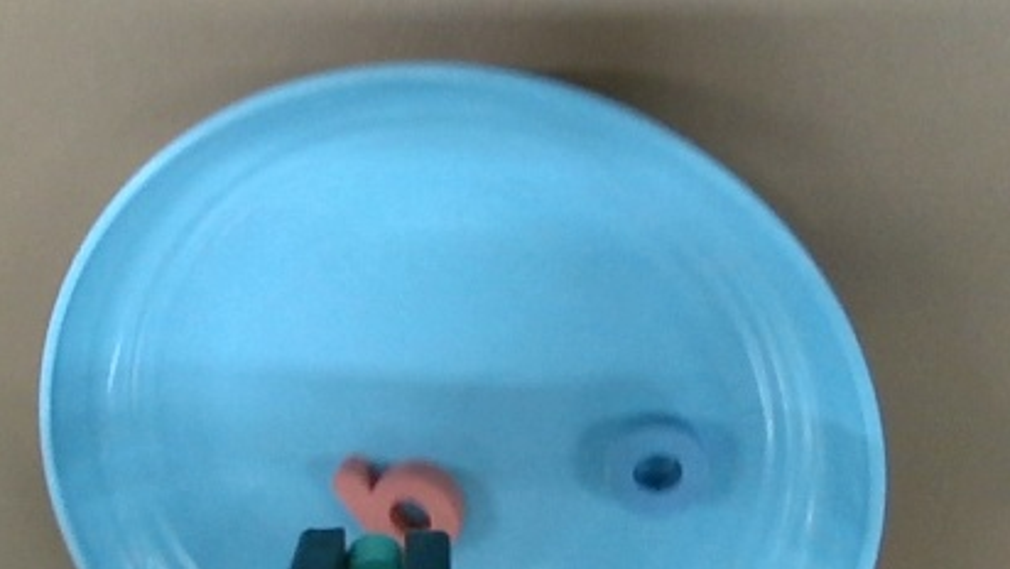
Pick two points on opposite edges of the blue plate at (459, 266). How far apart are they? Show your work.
Actual size ~ 18.8 cm
Opposite edges: (47, 346), (878, 420)
Size in pixels = sqrt((878 - 47)**2 + (420 - 346)**2) = 834 px
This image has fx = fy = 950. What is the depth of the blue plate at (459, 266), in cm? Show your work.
Depth = focal length * actual size / size in pixels = 950 * 18.8 / 834 = 21.4 cm
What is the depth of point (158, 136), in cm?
23.3
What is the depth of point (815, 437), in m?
0.21
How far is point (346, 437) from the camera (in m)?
0.24
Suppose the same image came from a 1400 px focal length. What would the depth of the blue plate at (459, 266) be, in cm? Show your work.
Depth = focal length * actual size / size in pixels = 1400 * 18.8 / 834 = 31.6 cm
